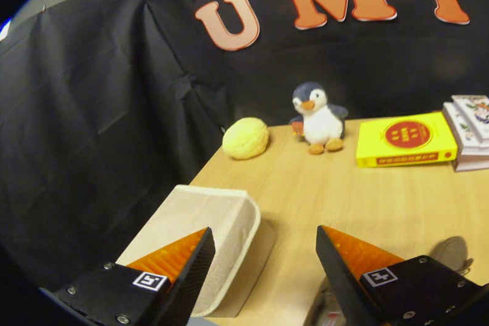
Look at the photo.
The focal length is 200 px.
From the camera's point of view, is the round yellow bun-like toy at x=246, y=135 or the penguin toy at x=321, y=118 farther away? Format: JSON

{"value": "round yellow bun-like toy"}

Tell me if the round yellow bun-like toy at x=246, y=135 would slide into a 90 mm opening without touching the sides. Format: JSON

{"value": false}

